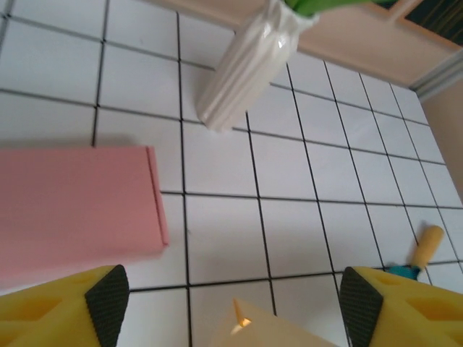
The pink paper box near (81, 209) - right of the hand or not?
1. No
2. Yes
1
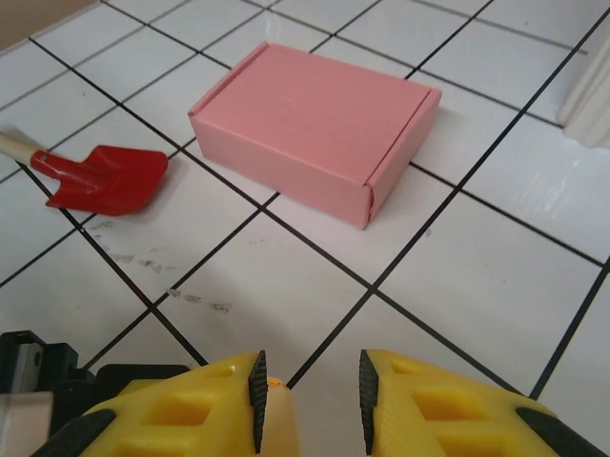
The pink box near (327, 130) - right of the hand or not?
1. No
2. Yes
2
